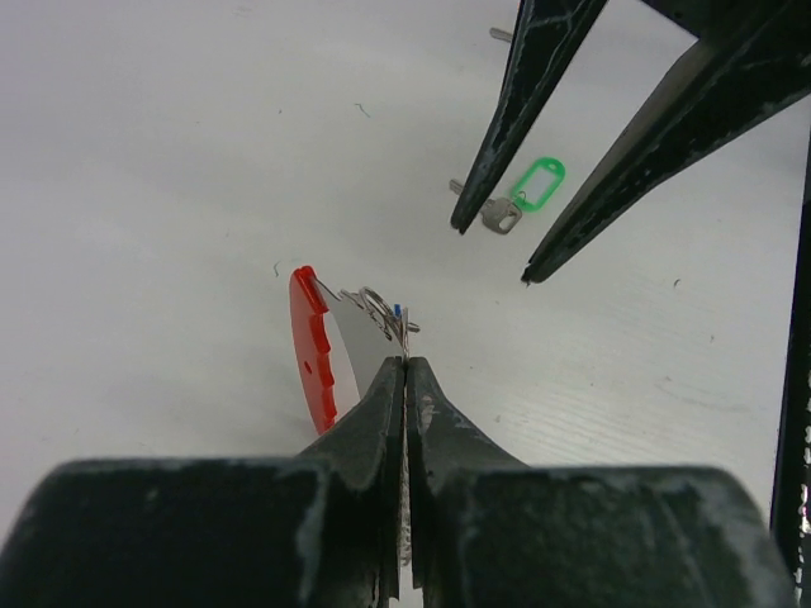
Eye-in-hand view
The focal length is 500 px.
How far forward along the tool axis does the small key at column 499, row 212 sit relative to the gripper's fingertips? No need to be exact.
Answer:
About 17 cm
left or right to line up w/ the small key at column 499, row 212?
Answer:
Right
